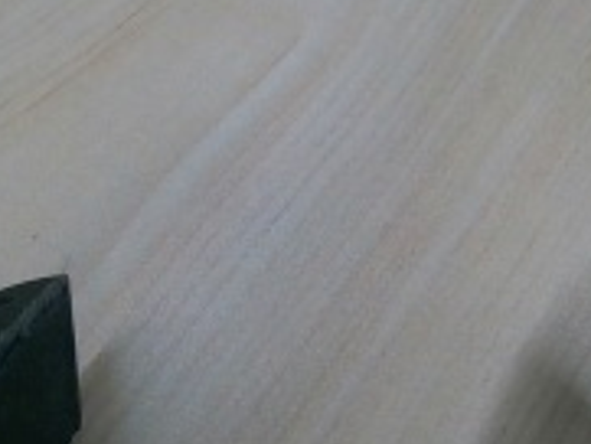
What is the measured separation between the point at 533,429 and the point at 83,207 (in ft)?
0.258

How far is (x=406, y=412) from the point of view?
10.2cm

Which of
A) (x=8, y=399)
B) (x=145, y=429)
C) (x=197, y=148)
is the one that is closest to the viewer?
(x=8, y=399)

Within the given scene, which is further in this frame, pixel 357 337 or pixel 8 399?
pixel 357 337

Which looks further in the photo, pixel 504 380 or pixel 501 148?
pixel 501 148

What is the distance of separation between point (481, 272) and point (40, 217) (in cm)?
7.2

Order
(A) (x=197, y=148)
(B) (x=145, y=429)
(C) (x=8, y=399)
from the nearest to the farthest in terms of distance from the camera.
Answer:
(C) (x=8, y=399) → (B) (x=145, y=429) → (A) (x=197, y=148)

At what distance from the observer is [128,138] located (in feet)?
0.406

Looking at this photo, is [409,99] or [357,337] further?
[409,99]

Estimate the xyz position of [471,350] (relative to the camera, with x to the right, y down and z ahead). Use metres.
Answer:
(0.027, 0.020, 0.106)

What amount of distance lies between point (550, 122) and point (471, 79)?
1.6cm

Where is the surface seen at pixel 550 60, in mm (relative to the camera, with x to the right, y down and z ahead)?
(47, -30, 134)

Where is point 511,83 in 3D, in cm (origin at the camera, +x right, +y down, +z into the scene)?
(3.9, -2.5, 13.2)

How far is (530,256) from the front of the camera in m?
0.114

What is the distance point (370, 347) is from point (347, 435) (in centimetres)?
1.4

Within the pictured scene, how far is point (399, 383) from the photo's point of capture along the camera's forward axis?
0.340 ft

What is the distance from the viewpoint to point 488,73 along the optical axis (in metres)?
0.133

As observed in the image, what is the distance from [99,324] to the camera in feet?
0.352

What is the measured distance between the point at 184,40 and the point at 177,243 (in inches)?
1.69

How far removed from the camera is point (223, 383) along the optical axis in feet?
0.338

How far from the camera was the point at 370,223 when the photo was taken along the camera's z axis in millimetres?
117

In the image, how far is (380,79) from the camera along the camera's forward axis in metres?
0.131
